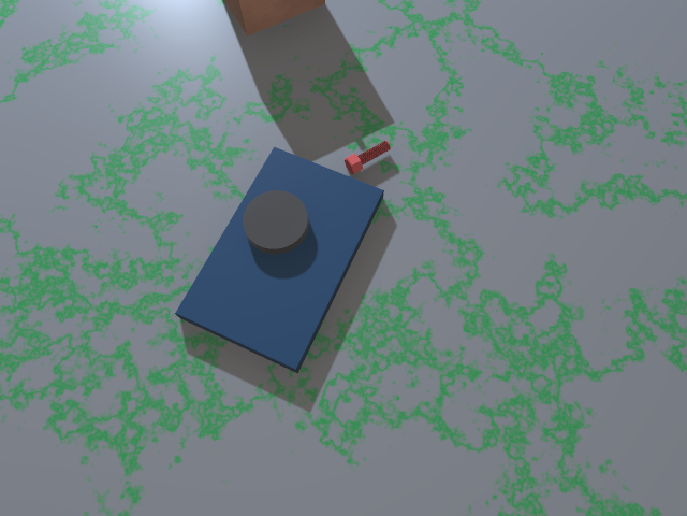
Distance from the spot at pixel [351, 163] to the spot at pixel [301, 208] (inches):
2
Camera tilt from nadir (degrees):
22
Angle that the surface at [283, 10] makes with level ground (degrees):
90
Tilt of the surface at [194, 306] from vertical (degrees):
90
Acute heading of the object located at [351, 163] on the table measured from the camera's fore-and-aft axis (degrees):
59
